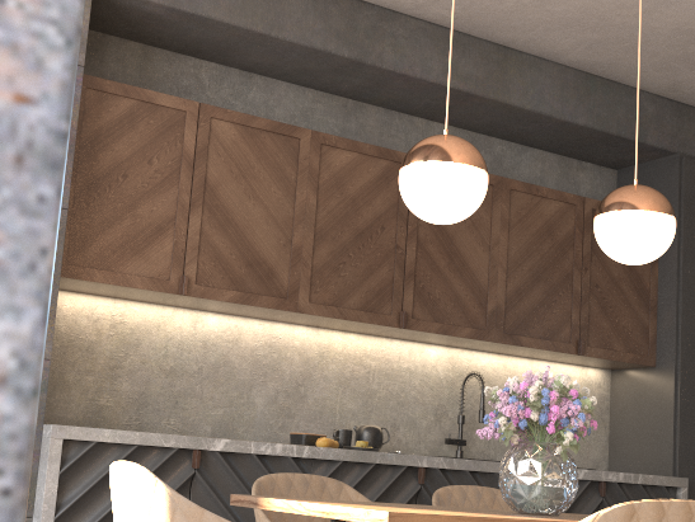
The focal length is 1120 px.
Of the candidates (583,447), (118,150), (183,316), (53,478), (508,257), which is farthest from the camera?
(583,447)

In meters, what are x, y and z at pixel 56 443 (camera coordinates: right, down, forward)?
(-1.09, 0.69, 4.21)

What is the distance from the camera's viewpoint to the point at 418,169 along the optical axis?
2909mm

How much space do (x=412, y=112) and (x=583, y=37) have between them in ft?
3.16

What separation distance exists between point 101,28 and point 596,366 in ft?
10.7

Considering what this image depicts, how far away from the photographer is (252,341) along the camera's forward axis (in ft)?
17.5

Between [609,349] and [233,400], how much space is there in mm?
2109

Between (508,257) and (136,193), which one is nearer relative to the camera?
(136,193)

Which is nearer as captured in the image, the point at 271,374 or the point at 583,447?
the point at 271,374

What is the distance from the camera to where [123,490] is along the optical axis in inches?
95.0

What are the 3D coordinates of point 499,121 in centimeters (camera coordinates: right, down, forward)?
(81, -74, 599)

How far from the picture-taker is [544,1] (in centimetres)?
521

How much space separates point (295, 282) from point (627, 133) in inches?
85.8

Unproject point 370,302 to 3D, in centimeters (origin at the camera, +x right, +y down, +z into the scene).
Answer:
(11, 20, 530)

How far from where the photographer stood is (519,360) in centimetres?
616

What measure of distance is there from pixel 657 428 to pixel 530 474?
11.3 ft

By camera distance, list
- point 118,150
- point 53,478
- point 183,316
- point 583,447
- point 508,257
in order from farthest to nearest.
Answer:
1. point 583,447
2. point 508,257
3. point 183,316
4. point 118,150
5. point 53,478

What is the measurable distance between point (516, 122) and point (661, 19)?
98 centimetres

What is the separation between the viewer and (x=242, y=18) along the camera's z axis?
16.3 ft

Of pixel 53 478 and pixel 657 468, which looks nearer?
pixel 53 478

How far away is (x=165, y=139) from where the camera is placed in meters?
4.87

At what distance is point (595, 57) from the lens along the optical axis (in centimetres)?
582

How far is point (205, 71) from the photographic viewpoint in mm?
5398
